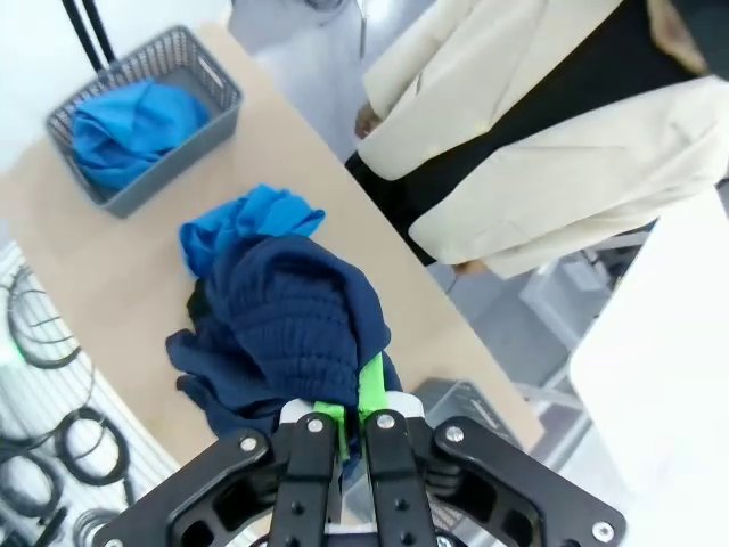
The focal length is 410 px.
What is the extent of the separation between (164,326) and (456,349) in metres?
0.557

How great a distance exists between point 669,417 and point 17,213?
5.908 ft

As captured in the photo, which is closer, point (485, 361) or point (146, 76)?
point (146, 76)

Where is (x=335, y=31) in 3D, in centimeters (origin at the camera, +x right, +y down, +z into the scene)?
(-14.3, -122.3, 177.1)

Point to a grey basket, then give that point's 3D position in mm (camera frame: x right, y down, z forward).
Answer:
(218,86), at (-262, -352, 658)

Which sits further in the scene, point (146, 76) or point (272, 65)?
point (272, 65)

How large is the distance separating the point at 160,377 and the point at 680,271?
1491 millimetres

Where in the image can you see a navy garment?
(291,325)

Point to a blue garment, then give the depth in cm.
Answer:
(245, 222), 60.6 cm

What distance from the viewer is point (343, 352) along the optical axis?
128mm

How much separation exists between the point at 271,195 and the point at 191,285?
21.8 cm

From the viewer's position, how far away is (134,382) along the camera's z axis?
643 mm

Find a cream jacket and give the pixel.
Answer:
(553, 171)

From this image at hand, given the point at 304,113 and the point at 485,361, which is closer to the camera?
the point at 485,361

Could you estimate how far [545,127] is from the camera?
1.613 ft

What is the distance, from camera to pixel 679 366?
3.527ft

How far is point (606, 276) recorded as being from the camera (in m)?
2.057

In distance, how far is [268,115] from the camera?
747 mm

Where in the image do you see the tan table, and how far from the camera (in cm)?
[104, 252], 64.3 cm

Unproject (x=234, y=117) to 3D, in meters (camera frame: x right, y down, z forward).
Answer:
(-0.221, -0.279, 0.644)

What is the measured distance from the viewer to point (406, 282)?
80.1 centimetres

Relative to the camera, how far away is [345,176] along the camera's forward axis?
78.0 centimetres
